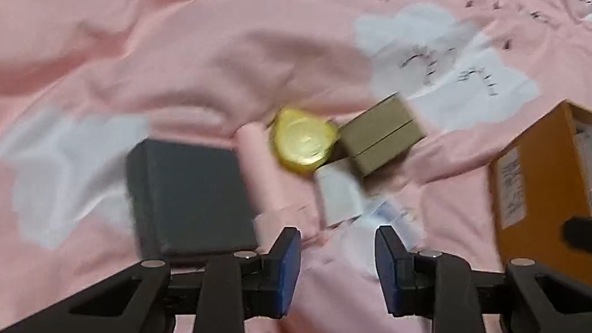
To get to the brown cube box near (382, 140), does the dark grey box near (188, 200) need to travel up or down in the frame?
Up
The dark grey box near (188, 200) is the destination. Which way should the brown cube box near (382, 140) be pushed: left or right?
Left
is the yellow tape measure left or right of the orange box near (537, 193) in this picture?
Left
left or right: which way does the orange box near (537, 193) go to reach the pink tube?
Left
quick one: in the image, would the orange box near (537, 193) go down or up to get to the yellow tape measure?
Up
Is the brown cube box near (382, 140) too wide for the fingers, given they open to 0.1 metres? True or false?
False
